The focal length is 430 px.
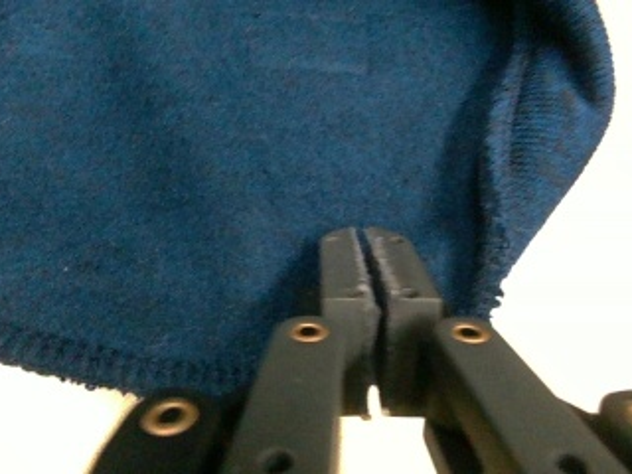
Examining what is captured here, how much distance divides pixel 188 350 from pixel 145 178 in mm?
40

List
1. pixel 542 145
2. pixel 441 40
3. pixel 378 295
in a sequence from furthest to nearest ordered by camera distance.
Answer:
pixel 441 40, pixel 542 145, pixel 378 295

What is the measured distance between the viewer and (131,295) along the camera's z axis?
3.60 inches

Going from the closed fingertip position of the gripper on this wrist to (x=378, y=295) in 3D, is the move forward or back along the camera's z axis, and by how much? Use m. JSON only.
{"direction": "back", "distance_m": 0.031}

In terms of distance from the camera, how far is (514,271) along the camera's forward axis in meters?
0.128

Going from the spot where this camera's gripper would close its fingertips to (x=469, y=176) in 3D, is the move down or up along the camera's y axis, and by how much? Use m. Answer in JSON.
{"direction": "up", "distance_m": 0.023}

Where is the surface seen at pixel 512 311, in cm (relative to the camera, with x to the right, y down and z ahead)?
(5.8, 2.2, 12.5)

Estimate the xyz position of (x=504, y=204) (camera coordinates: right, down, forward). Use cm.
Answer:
(4.5, -0.8, 10.0)

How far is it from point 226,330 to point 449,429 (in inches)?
1.89

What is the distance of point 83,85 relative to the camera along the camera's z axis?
0.330ft

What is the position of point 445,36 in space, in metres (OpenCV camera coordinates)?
(0.038, -0.059, 0.125)

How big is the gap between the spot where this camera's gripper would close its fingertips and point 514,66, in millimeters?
70

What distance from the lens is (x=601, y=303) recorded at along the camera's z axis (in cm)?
13.0

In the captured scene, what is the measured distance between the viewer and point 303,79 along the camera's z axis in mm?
113

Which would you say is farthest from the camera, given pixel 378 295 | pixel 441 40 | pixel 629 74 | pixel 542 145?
pixel 629 74

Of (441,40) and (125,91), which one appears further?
(441,40)

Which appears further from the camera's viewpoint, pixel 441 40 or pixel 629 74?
pixel 629 74

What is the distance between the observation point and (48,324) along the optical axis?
8.6 centimetres

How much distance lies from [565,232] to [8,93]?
0.510 ft

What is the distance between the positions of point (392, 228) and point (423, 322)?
0.035 meters

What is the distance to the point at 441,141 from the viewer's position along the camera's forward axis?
0.370 ft

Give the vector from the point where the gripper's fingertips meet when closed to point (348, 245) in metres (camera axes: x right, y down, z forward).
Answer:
(-0.005, -0.006, -0.022)

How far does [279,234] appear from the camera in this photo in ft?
0.322

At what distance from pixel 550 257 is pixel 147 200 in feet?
0.382

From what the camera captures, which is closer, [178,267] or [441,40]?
[178,267]

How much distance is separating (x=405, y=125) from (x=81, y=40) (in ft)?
0.269

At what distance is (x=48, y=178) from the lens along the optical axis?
9.5cm
